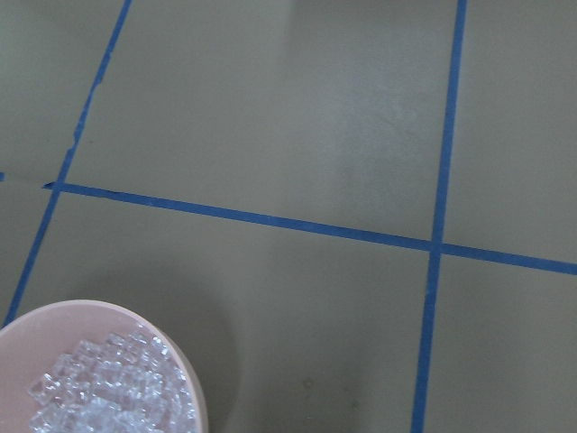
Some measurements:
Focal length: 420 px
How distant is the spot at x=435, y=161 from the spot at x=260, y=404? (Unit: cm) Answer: 28.4 centimeters
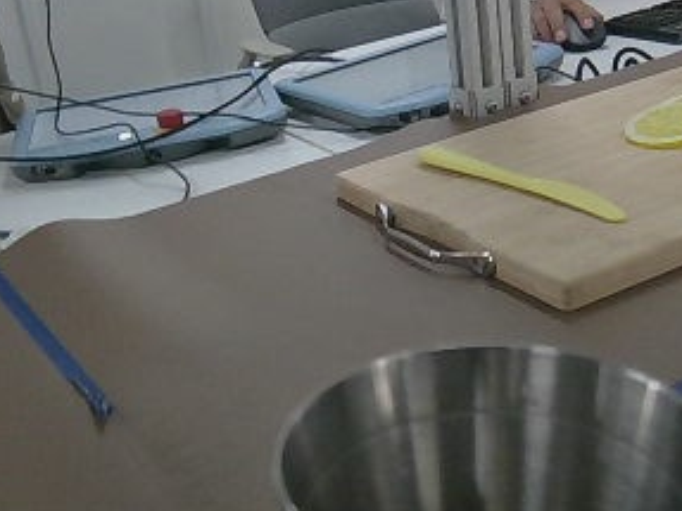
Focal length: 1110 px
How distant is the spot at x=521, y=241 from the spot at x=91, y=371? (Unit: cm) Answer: 23.1 centimeters
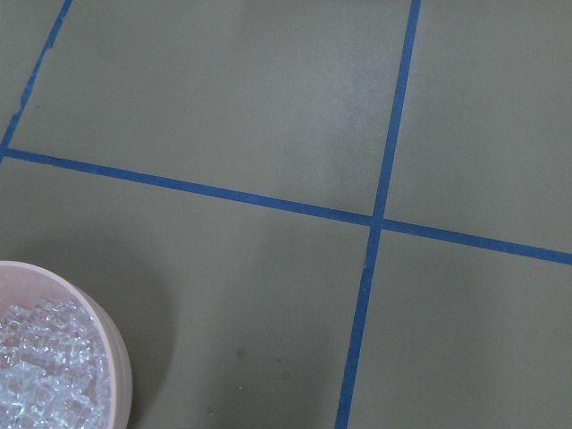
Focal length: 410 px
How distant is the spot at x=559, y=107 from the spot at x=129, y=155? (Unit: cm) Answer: 43.5 centimeters
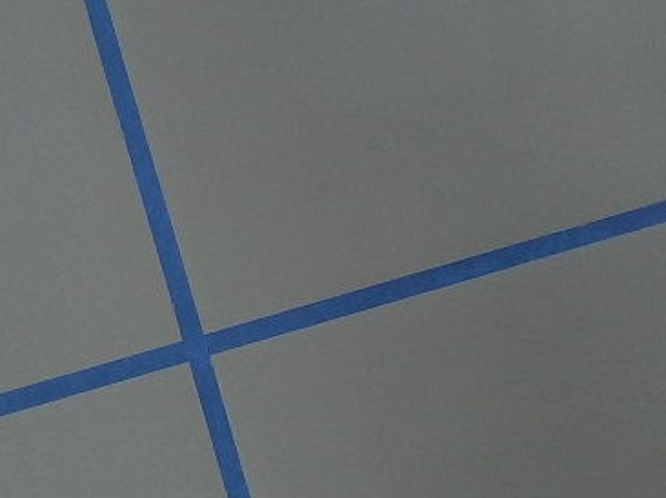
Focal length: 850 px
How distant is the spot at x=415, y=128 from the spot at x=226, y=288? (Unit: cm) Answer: 11.5 centimeters
